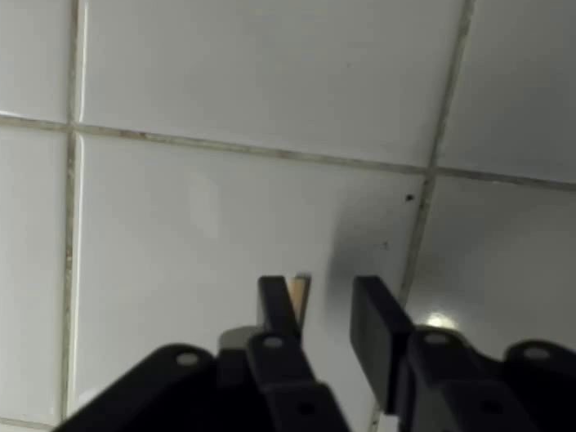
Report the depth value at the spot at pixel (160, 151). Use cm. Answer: 18.4
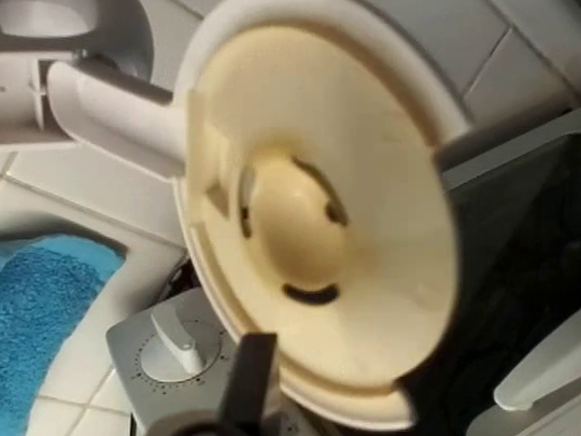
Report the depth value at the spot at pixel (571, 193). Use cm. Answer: 51.9
